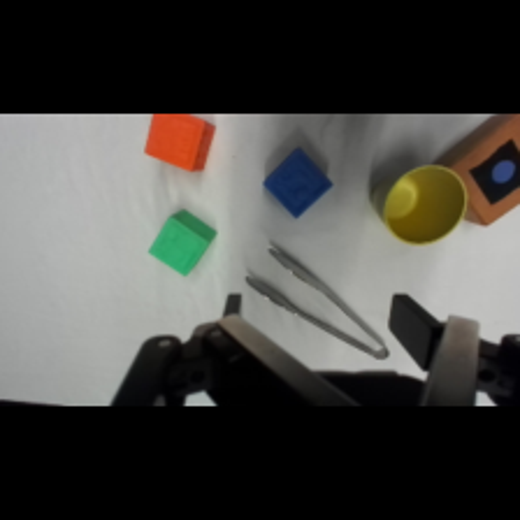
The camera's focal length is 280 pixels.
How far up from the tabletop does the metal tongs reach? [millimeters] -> about 15 mm
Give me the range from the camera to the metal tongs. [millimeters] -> about 383 mm
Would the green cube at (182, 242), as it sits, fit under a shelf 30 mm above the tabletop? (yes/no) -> no
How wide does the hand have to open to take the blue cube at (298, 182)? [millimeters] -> about 52 mm
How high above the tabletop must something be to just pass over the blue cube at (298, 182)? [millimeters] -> about 49 mm
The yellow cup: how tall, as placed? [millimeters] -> about 80 mm
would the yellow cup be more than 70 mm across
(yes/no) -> yes
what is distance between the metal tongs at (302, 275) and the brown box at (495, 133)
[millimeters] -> about 257 mm
